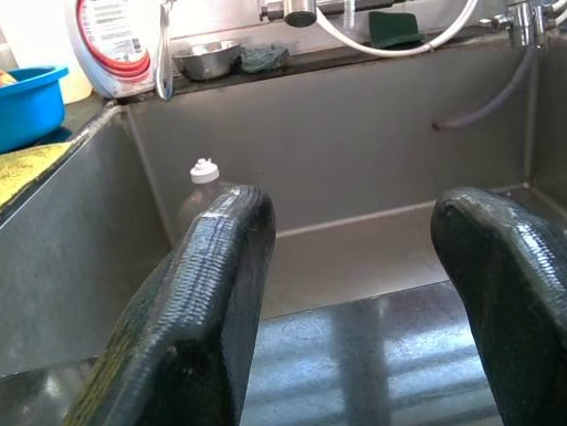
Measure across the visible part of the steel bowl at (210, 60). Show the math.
Actual size ≈ 7.1 cm
Endpoints: (177, 66), (239, 56)
Apparent size = √((239 - 177)² + (66 - 56)²) = 63 px
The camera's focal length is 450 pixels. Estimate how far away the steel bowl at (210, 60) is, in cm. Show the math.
Distance from the camera = focal length · actual size / apparent size = 450 · 7.1 / 63 = 50.7 cm
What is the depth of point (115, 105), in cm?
49.8
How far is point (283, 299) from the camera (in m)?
0.511
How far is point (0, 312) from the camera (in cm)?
24.2
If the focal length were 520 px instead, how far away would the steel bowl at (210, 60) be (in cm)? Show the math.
Distance from the camera = focal length · actual size / apparent size = 520 · 7.1 / 63 = 58.6 cm
